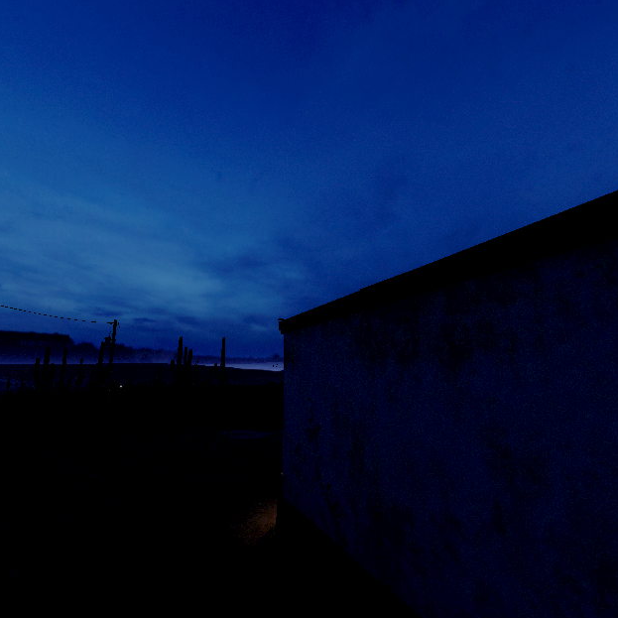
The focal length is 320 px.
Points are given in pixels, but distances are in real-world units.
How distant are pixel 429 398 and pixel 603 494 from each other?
1.42 metres

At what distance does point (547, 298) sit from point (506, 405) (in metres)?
0.89

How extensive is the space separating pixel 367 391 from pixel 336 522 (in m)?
2.02

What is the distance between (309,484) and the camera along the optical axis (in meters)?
5.26

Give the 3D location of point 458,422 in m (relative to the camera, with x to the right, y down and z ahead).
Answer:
(1.38, 1.04, 2.88)

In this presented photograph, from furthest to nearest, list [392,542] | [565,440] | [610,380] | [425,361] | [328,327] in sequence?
[328,327] → [392,542] → [425,361] → [565,440] → [610,380]

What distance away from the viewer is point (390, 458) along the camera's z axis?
3633 mm

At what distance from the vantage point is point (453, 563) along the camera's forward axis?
2.82m

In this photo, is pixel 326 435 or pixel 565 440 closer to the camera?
pixel 565 440

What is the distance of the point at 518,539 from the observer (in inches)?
92.8

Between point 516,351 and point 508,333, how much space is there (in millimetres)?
152

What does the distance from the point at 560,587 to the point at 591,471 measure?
84cm

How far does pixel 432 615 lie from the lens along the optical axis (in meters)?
2.96

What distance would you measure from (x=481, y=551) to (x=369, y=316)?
2540 millimetres

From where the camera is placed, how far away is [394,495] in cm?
353

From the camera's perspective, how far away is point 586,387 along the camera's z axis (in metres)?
2.06

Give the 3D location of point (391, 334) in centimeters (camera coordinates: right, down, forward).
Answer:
(100, 32, 378)

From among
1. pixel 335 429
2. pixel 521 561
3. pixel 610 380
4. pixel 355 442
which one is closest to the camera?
pixel 610 380

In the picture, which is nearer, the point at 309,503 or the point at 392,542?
the point at 392,542

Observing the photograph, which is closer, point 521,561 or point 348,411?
point 521,561

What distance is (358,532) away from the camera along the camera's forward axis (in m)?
4.04

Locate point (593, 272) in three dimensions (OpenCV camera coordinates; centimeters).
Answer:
(189, -24, 207)

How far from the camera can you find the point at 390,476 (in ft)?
11.8
